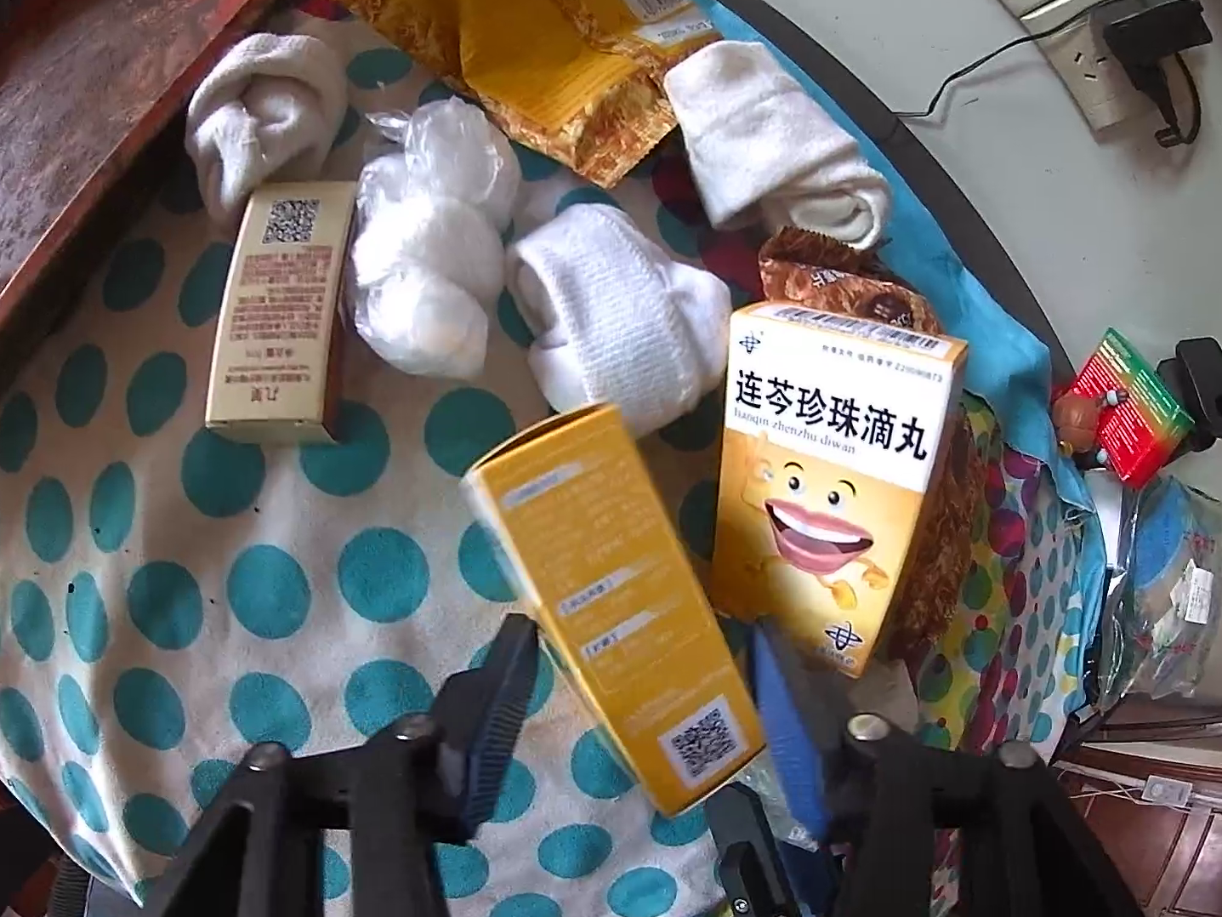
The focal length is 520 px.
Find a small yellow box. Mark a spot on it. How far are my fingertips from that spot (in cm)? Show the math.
Where the fingertips would meet: at (638, 623), depth ≈ 13.1 cm
Small yellow box: at (565, 495), depth ≈ 9.1 cm
Ahead = object depth − fingertip depth = 9.1 − 13.1 = -4.0 cm
Right of the fingertips ≈ -1.3 cm
Down from the fingertips ≈ -3.3 cm
Distance = √(ahead² + right² + down²) = √((-4.0)² + (-1.3)² + (-3.3)²) = 5.3 cm
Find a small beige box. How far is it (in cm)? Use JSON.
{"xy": [273, 368], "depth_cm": 8.7}
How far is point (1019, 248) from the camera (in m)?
0.28
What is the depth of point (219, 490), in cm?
10.1
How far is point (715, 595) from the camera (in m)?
0.14
